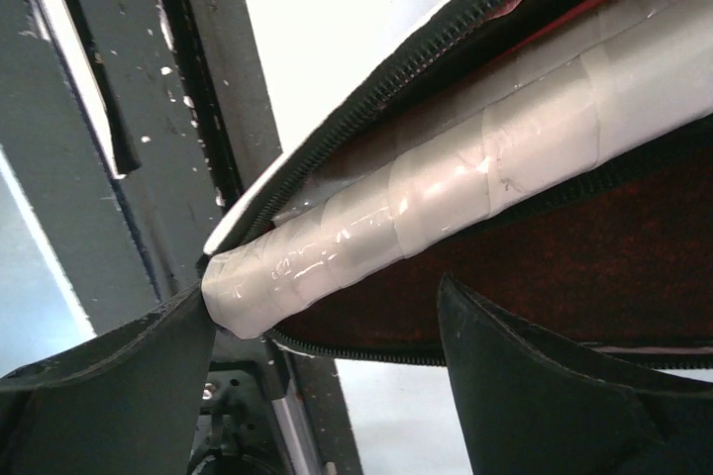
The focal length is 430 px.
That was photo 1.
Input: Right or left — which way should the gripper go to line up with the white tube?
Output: Right
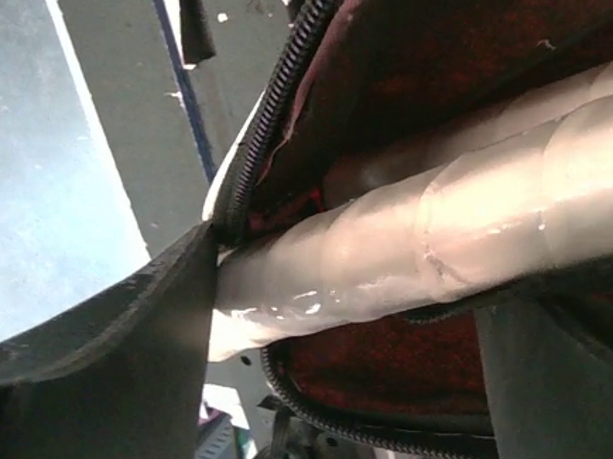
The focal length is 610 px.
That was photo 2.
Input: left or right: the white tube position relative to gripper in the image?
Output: Right
